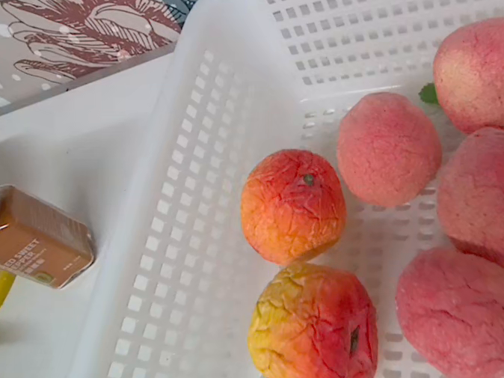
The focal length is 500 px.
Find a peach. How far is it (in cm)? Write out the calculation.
Pixel: (314, 317)
Edges: (253, 316), (377, 352)
Size in the image = √((377 - 253)² + (352 - 316)²) = 129 px
Actual size ≈ 6.9 cm
Depth = focal length · actual size / size in the image = 500 · 6.9 / 129 = 26.7 cm
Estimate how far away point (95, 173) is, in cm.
48.1
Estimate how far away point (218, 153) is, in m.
0.338
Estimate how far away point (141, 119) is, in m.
0.491
